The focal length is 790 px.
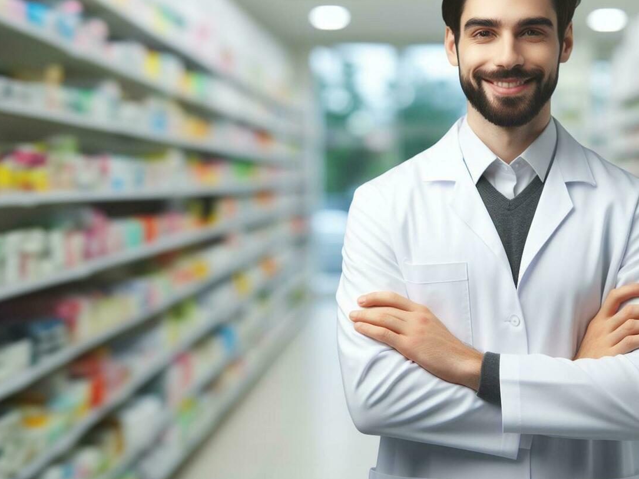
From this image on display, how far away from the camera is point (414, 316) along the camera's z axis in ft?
5.12

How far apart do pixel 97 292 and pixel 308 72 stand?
7261 mm

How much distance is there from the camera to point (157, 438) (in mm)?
4343

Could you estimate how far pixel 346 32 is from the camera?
29.8ft

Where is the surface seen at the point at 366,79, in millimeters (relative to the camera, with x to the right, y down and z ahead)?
(620, -2149, 10627)

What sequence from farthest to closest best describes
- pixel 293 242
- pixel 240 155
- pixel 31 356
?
pixel 293 242 > pixel 240 155 > pixel 31 356

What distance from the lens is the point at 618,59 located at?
8.10 meters

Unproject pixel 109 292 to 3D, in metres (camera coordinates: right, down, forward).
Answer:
(-0.99, 0.25, 3.68)

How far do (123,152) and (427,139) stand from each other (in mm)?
6729

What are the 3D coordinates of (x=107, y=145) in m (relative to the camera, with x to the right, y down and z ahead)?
(-1.14, -0.51, 4.22)

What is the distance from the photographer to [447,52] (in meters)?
1.73

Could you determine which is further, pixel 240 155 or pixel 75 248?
pixel 240 155

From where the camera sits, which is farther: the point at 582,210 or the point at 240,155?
the point at 240,155

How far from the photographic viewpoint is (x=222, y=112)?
5795 millimetres

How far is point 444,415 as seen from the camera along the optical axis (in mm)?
1512

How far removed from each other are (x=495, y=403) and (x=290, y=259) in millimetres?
7445

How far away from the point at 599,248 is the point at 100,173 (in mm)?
2379

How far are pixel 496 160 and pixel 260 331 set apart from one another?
5.49m

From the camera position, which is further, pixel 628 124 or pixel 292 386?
pixel 628 124

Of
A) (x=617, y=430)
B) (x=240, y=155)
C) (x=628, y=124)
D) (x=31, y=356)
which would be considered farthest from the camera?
(x=628, y=124)

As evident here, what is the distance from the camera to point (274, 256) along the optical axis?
8045 mm

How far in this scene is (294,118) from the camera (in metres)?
9.58

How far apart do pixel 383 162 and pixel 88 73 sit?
24.4ft
